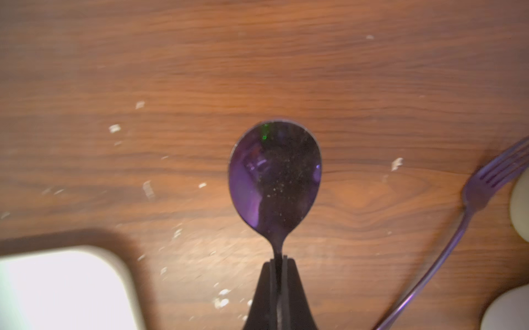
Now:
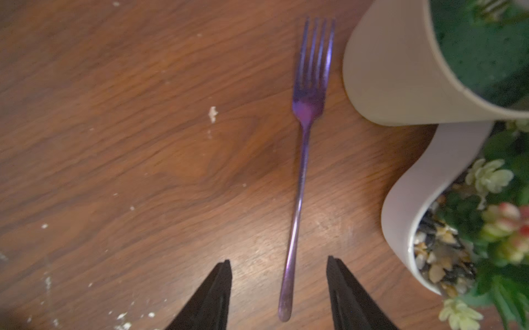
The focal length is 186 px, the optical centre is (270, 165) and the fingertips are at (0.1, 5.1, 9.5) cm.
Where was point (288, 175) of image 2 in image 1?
[428, 242]
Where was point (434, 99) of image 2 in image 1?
out of view
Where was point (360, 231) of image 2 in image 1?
[459, 313]
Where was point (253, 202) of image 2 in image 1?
[388, 250]
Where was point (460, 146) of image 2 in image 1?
out of view
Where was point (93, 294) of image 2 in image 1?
[211, 261]
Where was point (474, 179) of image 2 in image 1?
out of view
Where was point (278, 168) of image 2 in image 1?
[423, 233]
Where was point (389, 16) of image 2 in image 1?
out of view
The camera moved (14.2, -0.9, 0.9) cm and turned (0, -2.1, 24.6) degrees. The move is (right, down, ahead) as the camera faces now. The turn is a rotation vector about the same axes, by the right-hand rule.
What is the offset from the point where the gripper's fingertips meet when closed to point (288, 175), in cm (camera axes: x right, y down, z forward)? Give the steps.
Same point in image 1: (428, 242)
Lens distortion: small
With the camera's turn undone = (428, 242) rotated by (0, 2.1, -24.6) degrees = (459, 168)
Shift in x = 459 − 288 = 171 px
Pixels from centre = 459 − 270 = 189 px
Depth = (focal length × move right − pixels from centre × move ahead) ÷ shift = (186 × 14.2 − 189 × 0.9) ÷ 171 = (2641.2 − 170.1) ÷ 171 = 2471.1 ÷ 171 = 14.5 cm
Right of the camera = (x − centre x) × depth ÷ focal length = (288 − 270) × 14.5 ÷ 186 = 1.4 cm
Down from the camera = (y − centre y) × depth ÷ focal length = (175 − 165) × 14.5 ÷ 186 = 0.8 cm
From the fingertips = (right, down, depth) − fingertips = (1.4, 0.8, 14.5) − (0.1, 5.1, 9.5) = (1.3, -4.3, 5.0) cm
Between the fingers? no
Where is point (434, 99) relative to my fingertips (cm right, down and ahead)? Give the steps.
Same point in image 1: out of view, so can't triangulate
Depth ≈ 7.8 cm
Right of the camera ≈ 6.9 cm
Down from the camera ≈ -2.6 cm
From the fingertips = (right, down, depth) − fingertips = (6.9, -2.6, 7.8) − (0.1, 5.1, 9.5) = (6.8, -7.7, -1.7) cm
Between the fingers? no
